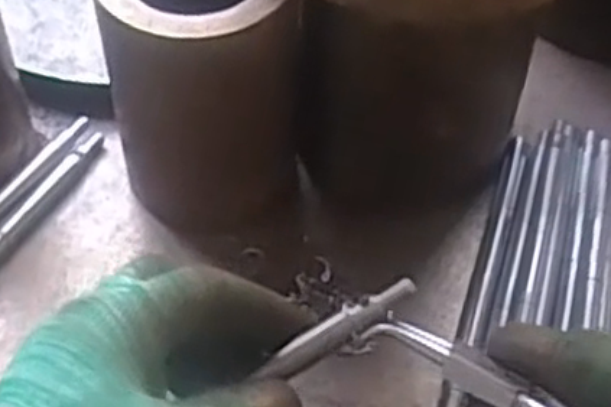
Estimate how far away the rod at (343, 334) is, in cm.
35.3
